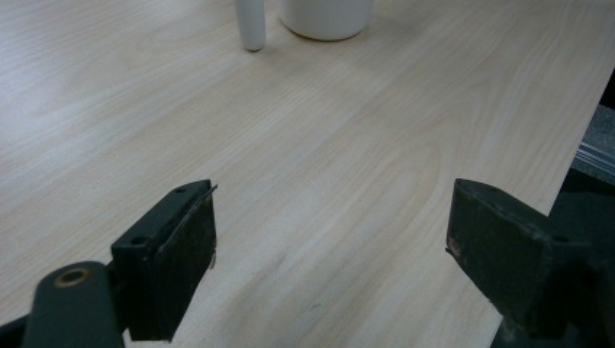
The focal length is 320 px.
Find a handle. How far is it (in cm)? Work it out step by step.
Position in the image: (250, 22)
Edge pixels: (238, 25), (264, 25)
Size in pixels = 264 − 238 = 26 px
Actual size ≈ 1.7 cm
Depth = focal length × actual size ÷ size in pixels = 320 × 1.7 ÷ 26 = 20.9 cm
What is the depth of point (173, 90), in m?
0.191
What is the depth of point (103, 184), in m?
0.151
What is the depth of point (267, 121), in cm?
18.0
